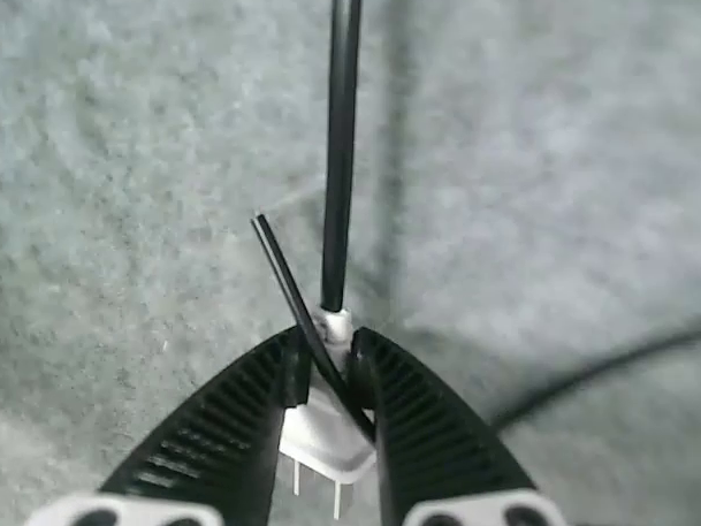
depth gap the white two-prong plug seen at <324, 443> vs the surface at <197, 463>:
3.8 cm
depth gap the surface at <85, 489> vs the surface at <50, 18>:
11.0 cm
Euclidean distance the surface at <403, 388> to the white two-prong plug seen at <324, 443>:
2.9 cm
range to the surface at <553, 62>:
9.0 cm
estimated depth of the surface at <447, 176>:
10.8 cm
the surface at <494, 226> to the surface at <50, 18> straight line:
11.3 cm
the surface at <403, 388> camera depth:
10.7 cm
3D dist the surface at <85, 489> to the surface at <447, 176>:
22.1 cm
